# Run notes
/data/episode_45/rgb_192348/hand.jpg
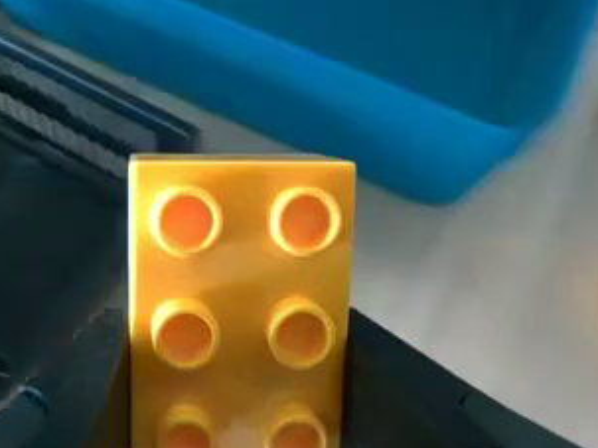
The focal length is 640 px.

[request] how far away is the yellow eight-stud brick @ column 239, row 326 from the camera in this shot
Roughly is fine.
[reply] 85 millimeters.
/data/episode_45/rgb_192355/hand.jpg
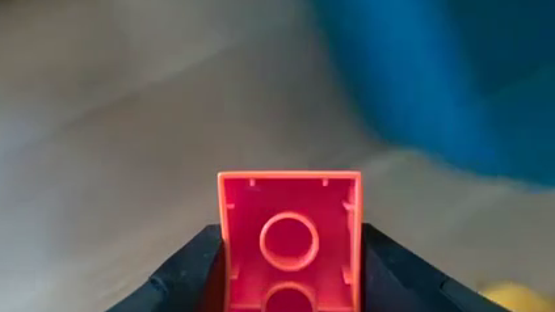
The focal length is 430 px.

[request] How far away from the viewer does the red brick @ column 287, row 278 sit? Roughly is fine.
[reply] 92 millimeters.
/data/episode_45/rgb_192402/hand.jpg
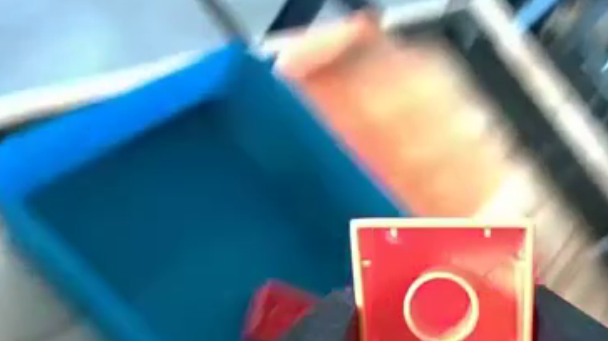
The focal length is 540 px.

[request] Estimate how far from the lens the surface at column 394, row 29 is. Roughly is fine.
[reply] 589 millimeters.
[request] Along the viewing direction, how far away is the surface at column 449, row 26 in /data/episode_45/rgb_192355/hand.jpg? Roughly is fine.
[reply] 162 millimeters.
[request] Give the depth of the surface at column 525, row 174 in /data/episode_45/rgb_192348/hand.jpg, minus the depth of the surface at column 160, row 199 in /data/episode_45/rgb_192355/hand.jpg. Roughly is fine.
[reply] 147 millimeters.
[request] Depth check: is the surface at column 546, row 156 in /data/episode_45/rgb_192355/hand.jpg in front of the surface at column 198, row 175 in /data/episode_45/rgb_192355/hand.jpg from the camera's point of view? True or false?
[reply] True.
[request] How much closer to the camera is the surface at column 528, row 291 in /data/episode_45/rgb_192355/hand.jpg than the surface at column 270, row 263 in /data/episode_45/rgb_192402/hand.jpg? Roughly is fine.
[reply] 211 millimeters.
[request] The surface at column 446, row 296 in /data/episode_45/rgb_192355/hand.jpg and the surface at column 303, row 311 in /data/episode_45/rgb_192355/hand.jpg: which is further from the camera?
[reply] The surface at column 303, row 311 in /data/episode_45/rgb_192355/hand.jpg.
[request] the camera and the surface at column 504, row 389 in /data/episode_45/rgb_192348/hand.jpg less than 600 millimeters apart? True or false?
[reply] True.
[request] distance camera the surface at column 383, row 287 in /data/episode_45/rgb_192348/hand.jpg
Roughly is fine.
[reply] 259 millimeters.
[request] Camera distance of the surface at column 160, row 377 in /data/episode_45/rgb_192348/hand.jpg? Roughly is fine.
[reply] 84 millimeters.
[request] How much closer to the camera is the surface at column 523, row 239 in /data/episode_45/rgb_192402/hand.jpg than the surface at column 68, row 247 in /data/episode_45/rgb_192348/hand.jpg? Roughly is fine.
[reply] 155 millimeters.
